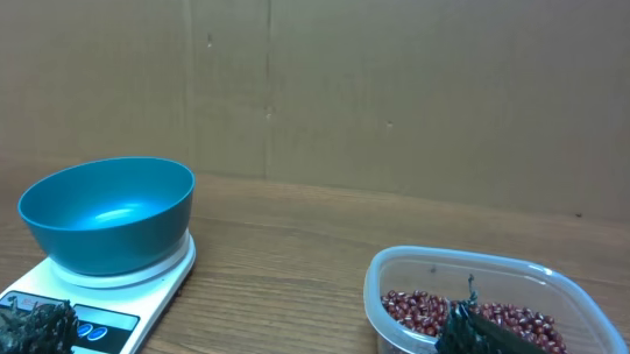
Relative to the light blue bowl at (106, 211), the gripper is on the right.
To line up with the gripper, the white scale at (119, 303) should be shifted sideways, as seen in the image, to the right.
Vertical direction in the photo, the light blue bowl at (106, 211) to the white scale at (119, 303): down.
